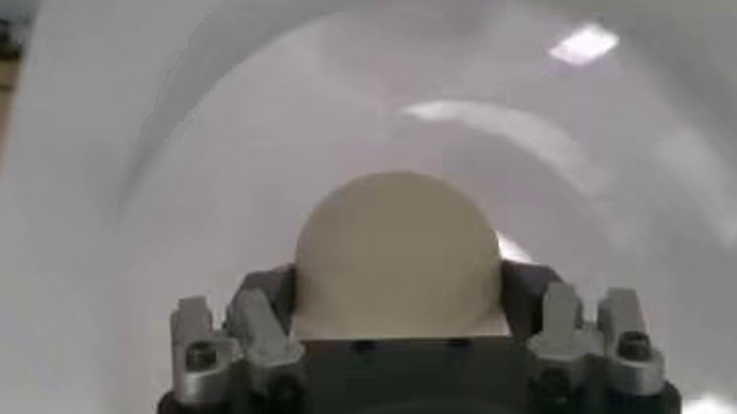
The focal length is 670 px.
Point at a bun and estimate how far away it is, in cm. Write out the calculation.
Position in the image: (398, 251)
Edge pixels: (296, 257), (500, 253)
Size in the image = sqrt((500 - 296)^2 + (257 - 253)^2) = 204 px
Real size: about 7.1 cm
Distance = focal length * real size / size in the image = 670 * 7.1 / 204 = 23.3 cm
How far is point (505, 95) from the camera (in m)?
0.327
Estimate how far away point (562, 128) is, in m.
0.331
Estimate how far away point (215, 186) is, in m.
0.312
